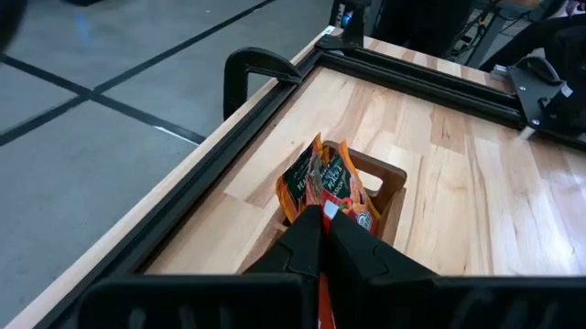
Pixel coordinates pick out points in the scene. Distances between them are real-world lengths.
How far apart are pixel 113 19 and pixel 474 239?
301.4cm

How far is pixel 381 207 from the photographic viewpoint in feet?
0.75

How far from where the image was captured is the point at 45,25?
2.18 meters

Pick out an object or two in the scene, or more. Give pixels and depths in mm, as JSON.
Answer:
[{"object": "wooden tray", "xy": [393, 179], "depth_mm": 216}]

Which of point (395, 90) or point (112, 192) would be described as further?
point (112, 192)

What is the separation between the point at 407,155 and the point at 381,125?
0.06 m

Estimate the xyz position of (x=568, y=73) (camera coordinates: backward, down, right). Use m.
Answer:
(-0.376, -0.120, 0.349)

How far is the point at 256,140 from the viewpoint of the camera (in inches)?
12.32

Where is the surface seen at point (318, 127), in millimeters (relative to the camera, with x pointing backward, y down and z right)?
(-343, -45, 27)

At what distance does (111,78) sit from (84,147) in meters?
0.66

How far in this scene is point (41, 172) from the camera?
124.9 centimetres

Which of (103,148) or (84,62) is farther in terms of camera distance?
(84,62)

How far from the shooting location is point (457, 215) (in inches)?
10.88

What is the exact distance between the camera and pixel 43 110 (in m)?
1.53

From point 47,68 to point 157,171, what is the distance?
3.864 feet

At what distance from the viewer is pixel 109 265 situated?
186mm

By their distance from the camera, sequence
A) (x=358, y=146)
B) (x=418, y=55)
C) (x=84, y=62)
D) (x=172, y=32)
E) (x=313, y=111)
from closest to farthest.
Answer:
1. (x=358, y=146)
2. (x=313, y=111)
3. (x=418, y=55)
4. (x=84, y=62)
5. (x=172, y=32)

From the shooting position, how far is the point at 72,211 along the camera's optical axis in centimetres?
113.9
